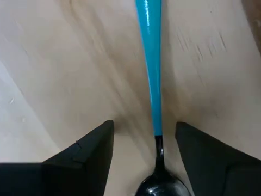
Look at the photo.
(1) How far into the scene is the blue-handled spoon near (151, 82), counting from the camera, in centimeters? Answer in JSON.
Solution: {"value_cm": 9.3}
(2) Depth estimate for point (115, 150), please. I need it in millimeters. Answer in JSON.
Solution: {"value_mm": 106}
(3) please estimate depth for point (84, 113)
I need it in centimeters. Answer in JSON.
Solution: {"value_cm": 10.2}
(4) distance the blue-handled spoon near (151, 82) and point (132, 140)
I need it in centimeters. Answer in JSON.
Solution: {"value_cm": 3.7}
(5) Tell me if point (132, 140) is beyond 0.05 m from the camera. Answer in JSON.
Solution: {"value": true}
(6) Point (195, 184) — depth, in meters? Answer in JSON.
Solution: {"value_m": 0.082}
